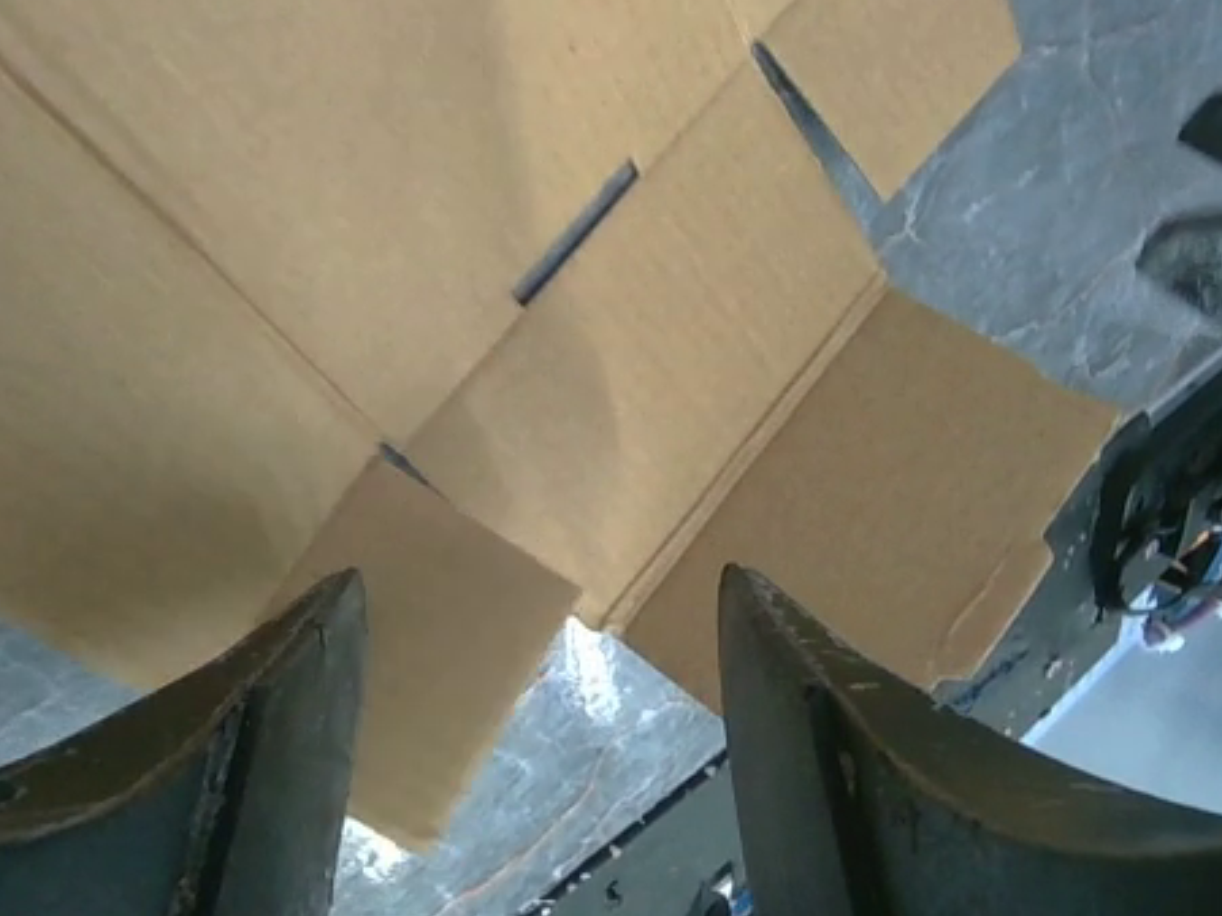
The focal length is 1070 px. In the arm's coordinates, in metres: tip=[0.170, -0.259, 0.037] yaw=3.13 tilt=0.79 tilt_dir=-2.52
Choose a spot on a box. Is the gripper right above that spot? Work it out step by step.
Box: pixel (131, 155)
Spot straight below the gripper: (493, 568)
Gap right in the picture ≈ -0.037 m
Gap up in the picture ≈ 0.061 m
Picture right, in the arm's axes = (cos(yaw), sin(yaw)) = (cos(3.13), sin(3.13)) = (-1.000, 0.012)
Picture up, in the arm's axes = (-sin(yaw), cos(yaw)) = (-0.012, -1.000)
Move = gap right * picture right + gap up * picture up = -0.037 * (-1.000, 0.012) + 0.061 * (-0.012, -1.000) = (0.036, -0.061) m
Target = tip + move = (0.170, -0.259) + (0.036, -0.061) = (0.206, -0.320) m
Length of the move = sqrt(0.036^2 + (-0.061)^2) = 0.071 m
Lined up (within 0.02 m)? 0.071 >= 0.02, so no
